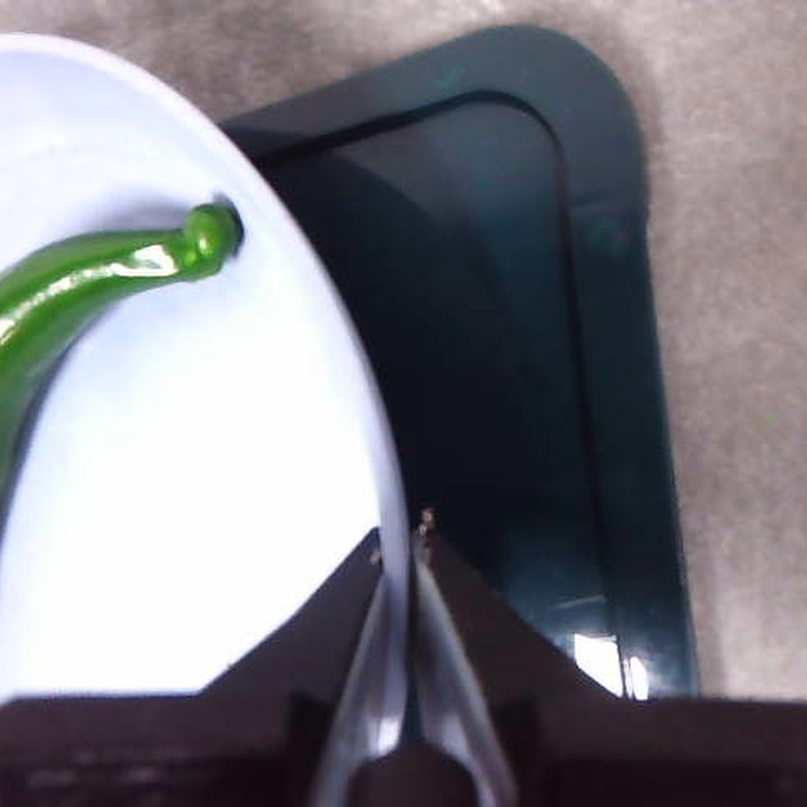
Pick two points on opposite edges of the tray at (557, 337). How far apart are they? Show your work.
True span ~ 11.8 cm
Opposite edges: (398, 59), (693, 648)
Apparent span = sqrt((693 - 398)**2 + (648 - 59)**2) = 659 px
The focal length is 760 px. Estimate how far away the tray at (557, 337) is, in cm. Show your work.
Distance = focal length * true span / apparent span = 760 * 11.8 / 659 = 13.6 cm
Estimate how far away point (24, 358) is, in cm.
16.3
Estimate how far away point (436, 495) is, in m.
0.15
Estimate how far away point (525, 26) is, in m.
0.13
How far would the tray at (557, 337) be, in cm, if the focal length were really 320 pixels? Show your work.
Distance = focal length * true span / apparent span = 320 * 11.8 / 659 = 5.7 cm
